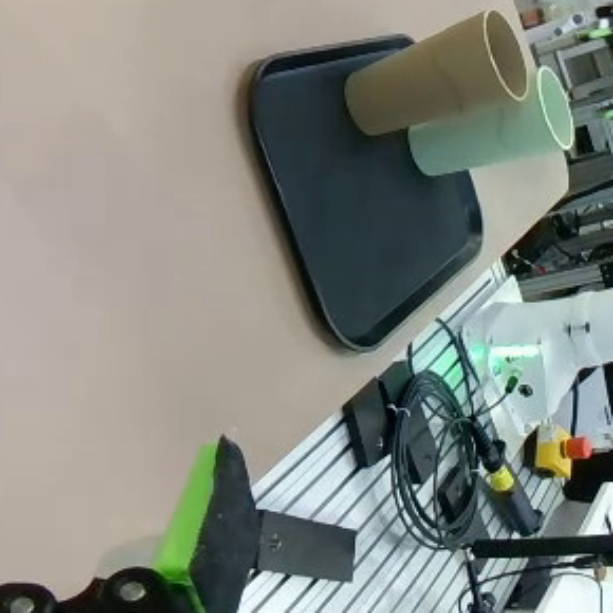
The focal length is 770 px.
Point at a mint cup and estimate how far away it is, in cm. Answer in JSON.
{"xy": [533, 127], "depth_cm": 72.7}
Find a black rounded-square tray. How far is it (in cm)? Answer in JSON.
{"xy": [383, 233], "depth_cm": 73.1}
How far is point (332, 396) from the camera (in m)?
0.61
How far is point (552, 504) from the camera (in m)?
1.24
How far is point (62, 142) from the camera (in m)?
0.44
